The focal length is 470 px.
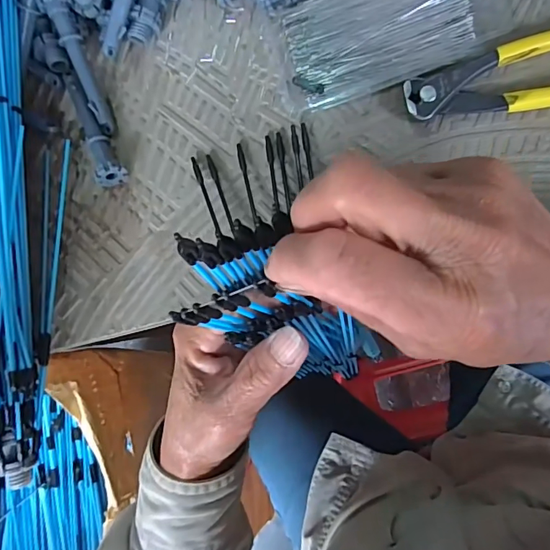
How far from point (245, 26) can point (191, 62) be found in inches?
1.86

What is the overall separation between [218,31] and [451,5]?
0.165 metres

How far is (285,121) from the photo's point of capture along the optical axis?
1.064 ft

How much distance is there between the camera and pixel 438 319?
130mm

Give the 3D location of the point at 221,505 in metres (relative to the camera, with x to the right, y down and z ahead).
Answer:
(-0.029, 0.128, 0.265)

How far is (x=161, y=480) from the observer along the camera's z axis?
25.2 cm

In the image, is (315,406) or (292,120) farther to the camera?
(315,406)

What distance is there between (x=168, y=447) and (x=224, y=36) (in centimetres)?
27.9

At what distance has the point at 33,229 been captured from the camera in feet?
1.156

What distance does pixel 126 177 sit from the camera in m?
0.347

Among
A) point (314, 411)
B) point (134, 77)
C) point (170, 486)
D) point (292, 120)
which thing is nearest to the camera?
point (170, 486)

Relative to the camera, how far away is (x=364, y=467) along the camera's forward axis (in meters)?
0.493

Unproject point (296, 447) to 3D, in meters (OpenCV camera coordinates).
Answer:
(0.025, 0.193, 0.522)

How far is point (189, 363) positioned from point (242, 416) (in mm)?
39

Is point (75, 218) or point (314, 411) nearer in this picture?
point (75, 218)

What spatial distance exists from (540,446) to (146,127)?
1.333ft

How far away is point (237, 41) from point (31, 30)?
0.144 metres

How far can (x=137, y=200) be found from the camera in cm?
34.6

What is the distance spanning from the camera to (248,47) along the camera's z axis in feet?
1.104

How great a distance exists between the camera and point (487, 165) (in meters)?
0.150

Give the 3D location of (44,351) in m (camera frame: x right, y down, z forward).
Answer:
(-0.155, 0.052, 0.336)

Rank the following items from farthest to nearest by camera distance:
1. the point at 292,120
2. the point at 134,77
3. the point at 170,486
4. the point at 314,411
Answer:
the point at 314,411 → the point at 134,77 → the point at 292,120 → the point at 170,486

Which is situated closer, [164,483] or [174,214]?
[164,483]
